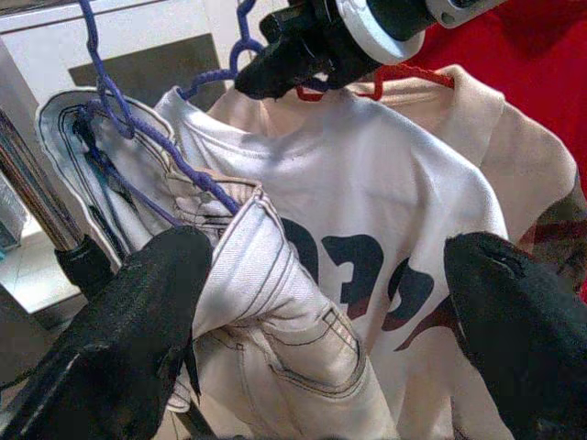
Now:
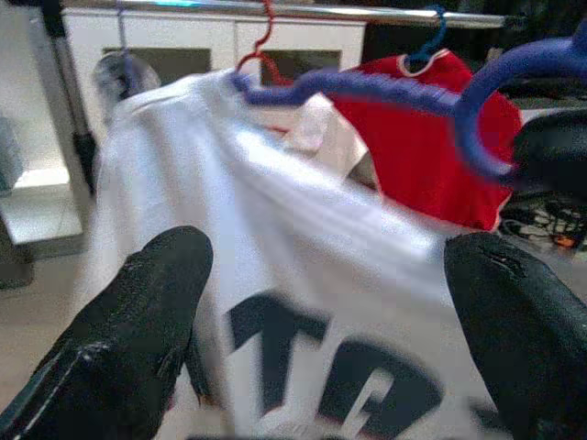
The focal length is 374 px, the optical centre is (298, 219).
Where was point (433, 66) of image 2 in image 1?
out of view
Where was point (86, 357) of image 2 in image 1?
on the gripper
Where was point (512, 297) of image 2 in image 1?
on the gripper
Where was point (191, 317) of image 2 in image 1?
on the gripper
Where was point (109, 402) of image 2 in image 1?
on the gripper
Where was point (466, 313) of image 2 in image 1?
on the gripper
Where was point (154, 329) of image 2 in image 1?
on the gripper
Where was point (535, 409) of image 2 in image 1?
on the gripper
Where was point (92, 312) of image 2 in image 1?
on the gripper
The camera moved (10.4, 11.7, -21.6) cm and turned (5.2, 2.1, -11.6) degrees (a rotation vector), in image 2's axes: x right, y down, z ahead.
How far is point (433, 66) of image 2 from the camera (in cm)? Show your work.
Same point in image 1: out of view, so can't triangulate
Estimated depth ≈ 58.0 cm
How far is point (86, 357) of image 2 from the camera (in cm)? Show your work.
Same point in image 1: it moves with the camera, so can't triangulate
Estimated depth ≈ 5.7 cm
